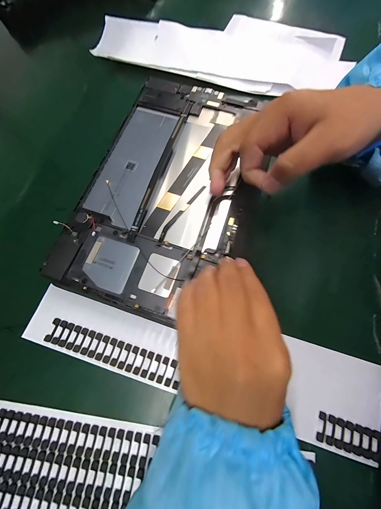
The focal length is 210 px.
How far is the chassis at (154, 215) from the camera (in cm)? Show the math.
Opposite edges: (203, 87), (123, 310)
Physical size ≈ 23.3 cm
Size in pixels = √((203 − 123)² + (310 − 87)²) = 237 px
Depth = focal length × physical size ÷ size in pixels = 210 × 23.3 ÷ 237 = 20.6 cm
